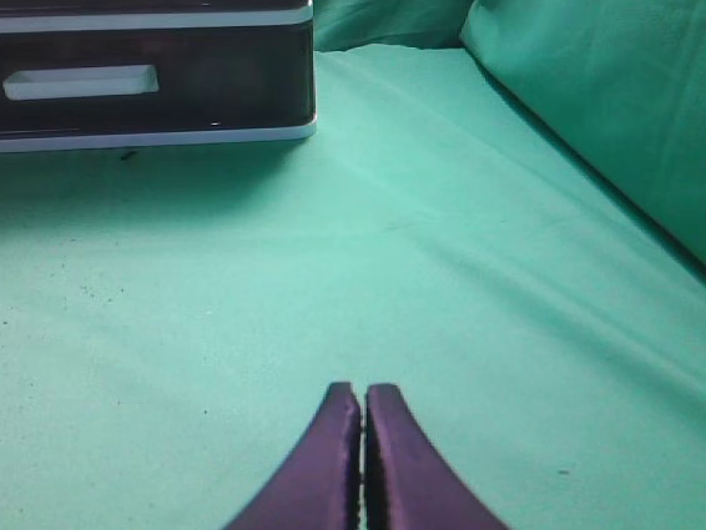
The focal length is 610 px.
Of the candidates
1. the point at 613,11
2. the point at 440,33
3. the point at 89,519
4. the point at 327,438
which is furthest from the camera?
the point at 440,33

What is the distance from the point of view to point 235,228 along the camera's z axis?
391 millimetres

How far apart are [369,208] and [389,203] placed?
0.01 metres

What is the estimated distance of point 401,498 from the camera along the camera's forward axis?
3.06 inches

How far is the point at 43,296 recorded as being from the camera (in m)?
0.34

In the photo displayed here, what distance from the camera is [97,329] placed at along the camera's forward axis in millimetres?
320

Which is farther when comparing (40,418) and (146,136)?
(146,136)

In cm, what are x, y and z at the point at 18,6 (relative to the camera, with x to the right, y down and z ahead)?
(-21.1, -16.3, 38.6)

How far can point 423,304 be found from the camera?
1.087 ft

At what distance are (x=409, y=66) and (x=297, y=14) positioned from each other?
21.8 cm

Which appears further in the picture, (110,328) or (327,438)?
(110,328)

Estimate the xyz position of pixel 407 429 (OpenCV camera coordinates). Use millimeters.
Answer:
(8, 26, 96)

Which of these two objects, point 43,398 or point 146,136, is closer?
point 43,398

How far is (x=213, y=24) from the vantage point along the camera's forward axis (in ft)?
1.33

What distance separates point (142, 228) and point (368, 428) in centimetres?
32.8

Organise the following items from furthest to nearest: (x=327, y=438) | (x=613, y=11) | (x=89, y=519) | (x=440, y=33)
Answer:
1. (x=440, y=33)
2. (x=613, y=11)
3. (x=89, y=519)
4. (x=327, y=438)

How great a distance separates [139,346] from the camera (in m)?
0.31

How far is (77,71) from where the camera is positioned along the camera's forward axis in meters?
0.42

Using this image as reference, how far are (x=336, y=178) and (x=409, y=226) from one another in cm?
7.8

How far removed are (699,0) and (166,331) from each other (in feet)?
1.04

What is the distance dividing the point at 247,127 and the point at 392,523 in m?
0.43

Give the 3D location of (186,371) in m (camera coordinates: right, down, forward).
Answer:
(-0.079, 0.051, 0.297)

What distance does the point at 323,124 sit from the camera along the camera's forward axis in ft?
1.66
